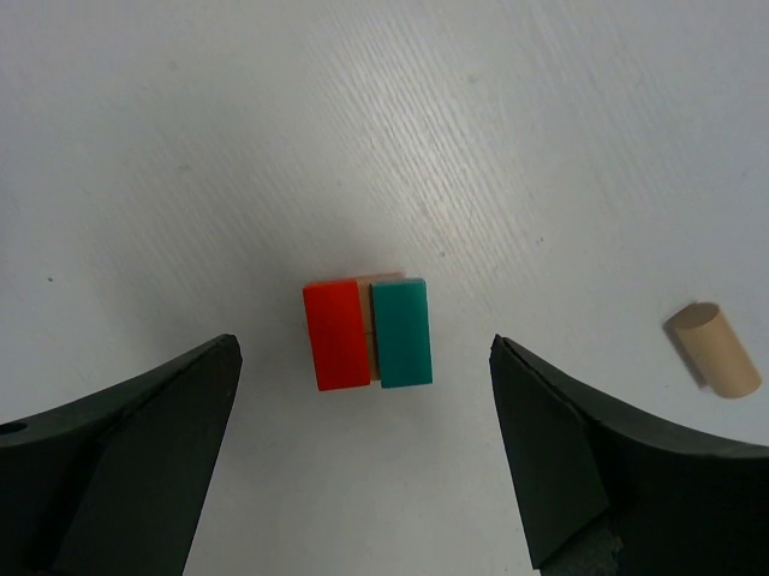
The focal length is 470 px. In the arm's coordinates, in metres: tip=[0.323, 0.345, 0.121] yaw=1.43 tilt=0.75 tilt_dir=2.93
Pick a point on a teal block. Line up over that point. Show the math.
Teal block: at (401, 327)
Going straight down, the gripper lands at: (361, 311)
Gap right in the picture ~ 0.019 m
Gap up in the picture ~ -0.007 m
Picture right, in the arm's axes = (cos(yaw), sin(yaw)) = (cos(1.43), sin(1.43)) = (0.140, 0.990)
Picture up, in the arm's axes = (-sin(yaw), cos(yaw)) = (-0.990, 0.140)
Move = gap right * picture right + gap up * picture up = 0.019 * (0.140, 0.990) + (-0.007) * (-0.990, 0.140) = (0.010, 0.018) m
Target = tip + move = (0.323, 0.345) + (0.010, 0.018) = (0.333, 0.363) m
Length of the move = sqrt(0.010**2 + 0.018**2) = 0.021 m
Lined up already (within 0.02 m)? 0.021 >= 0.02, so no
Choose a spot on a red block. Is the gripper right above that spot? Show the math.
Red block: at (332, 303)
Going straight down, the gripper lands at: (361, 311)
Gap right in the picture ~ -0.013 m
Gap up in the picture ~ 0.004 m
Picture right, in the arm's axes = (cos(yaw), sin(yaw)) = (cos(1.43), sin(1.43)) = (0.140, 0.990)
Picture up, in the arm's axes = (-sin(yaw), cos(yaw)) = (-0.990, 0.140)
Move = gap right * picture right + gap up * picture up = -0.013 * (0.140, 0.990) + 0.004 * (-0.990, 0.140) = (-0.006, -0.012) m
Target = tip + move = (0.323, 0.345) + (-0.006, -0.012) = (0.317, 0.333) m
Length of the move = sqrt((-0.006)**2 + (-0.012)**2) = 0.013 m
Lined up (within 0.02 m)? 0.013 < 0.02, so yes
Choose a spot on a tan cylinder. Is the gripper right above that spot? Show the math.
Tan cylinder: at (701, 327)
Going straight down, the gripper lands at: (361, 311)
Gap right in the picture ~ 0.178 m
Gap up in the picture ~ -0.012 m
Picture right, in the arm's axes = (cos(yaw), sin(yaw)) = (cos(1.43), sin(1.43)) = (0.140, 0.990)
Picture up, in the arm's axes = (-sin(yaw), cos(yaw)) = (-0.990, 0.140)
Move = gap right * picture right + gap up * picture up = 0.178 * (0.140, 0.990) + (-0.012) * (-0.990, 0.140) = (0.037, 0.175) m
Target = tip + move = (0.323, 0.345) + (0.037, 0.175) = (0.360, 0.520) m
Length of the move = sqrt(0.037**2 + 0.175**2) = 0.179 m
Lined up (within 0.02 m)? 0.179 >= 0.02, so no
